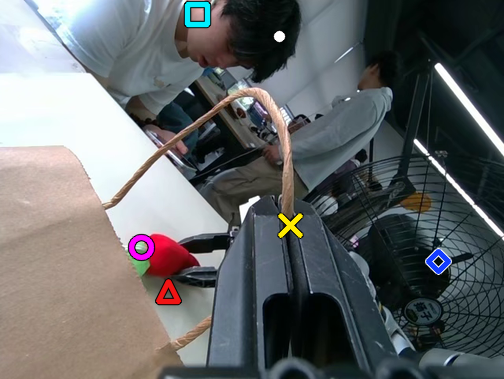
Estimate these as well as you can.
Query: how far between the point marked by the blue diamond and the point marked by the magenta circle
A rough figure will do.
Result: 55 centimetres
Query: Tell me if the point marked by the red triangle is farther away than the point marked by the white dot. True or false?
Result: false
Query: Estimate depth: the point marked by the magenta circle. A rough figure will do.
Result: 33 centimetres
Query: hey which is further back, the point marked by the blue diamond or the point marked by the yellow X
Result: the point marked by the blue diamond
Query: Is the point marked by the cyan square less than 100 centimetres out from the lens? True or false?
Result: true
